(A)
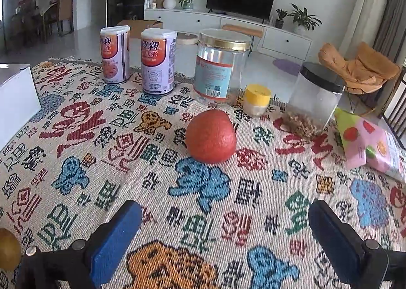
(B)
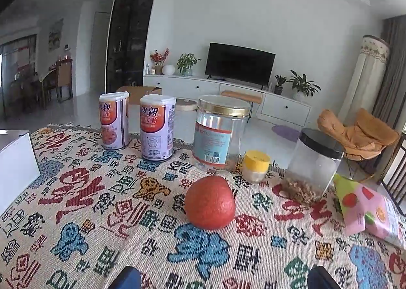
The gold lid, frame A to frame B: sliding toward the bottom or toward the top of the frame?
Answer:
toward the bottom
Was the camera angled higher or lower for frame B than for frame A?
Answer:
higher
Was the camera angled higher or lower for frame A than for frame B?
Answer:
lower
